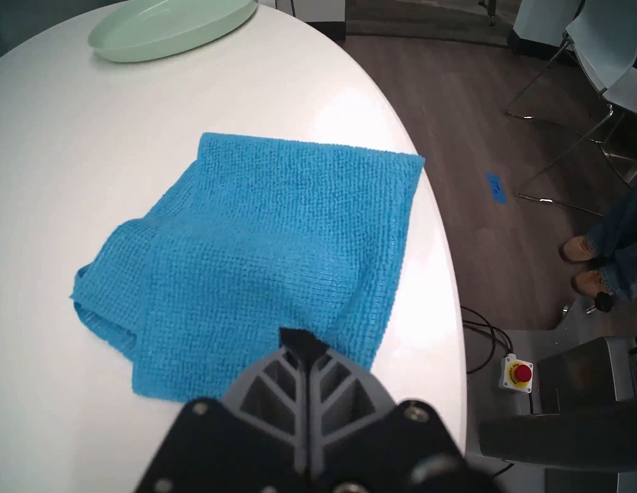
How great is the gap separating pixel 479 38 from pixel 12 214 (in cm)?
240.7

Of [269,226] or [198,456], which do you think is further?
[269,226]

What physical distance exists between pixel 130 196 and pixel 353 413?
16.5 centimetres

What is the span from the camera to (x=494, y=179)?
115.6 cm

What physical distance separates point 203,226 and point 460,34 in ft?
7.710

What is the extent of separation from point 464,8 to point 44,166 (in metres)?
2.860

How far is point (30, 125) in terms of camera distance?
0.218m

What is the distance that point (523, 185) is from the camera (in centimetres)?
113.7

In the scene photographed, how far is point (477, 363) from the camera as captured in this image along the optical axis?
2.375ft

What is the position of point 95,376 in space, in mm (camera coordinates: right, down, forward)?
(-97, 56, 115)

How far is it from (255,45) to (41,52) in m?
0.349

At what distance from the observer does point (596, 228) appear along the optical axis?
916 mm

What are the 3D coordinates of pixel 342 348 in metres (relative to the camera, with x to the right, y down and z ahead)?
(0.009, 0.038, 0.111)

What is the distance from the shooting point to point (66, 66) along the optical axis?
272 mm

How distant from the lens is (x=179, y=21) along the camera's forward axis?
0.960 ft

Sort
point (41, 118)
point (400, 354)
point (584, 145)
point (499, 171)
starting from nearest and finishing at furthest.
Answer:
point (400, 354) → point (41, 118) → point (499, 171) → point (584, 145)

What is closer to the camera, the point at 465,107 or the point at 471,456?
the point at 471,456

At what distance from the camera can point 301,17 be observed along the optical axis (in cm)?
161.4

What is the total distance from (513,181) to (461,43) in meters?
1.153

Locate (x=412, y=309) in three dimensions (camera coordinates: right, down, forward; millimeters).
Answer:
(41, 27, 127)

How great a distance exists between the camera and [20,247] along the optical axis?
5.95 inches

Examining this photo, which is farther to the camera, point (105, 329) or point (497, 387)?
point (497, 387)

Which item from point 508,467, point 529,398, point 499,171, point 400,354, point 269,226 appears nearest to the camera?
point 400,354
